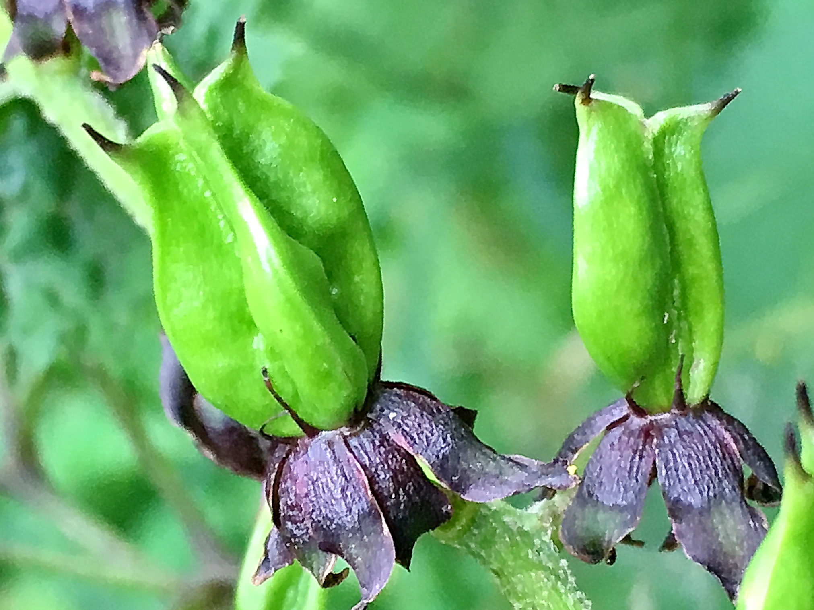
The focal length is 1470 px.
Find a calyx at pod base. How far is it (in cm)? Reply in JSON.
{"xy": [356, 477], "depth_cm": 5.2}
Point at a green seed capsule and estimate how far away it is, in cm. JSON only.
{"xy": [281, 288], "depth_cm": 4.8}
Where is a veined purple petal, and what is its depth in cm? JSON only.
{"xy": [458, 448], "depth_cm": 5.3}
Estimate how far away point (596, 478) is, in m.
0.056
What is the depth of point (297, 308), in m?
0.049
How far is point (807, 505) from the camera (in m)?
0.046
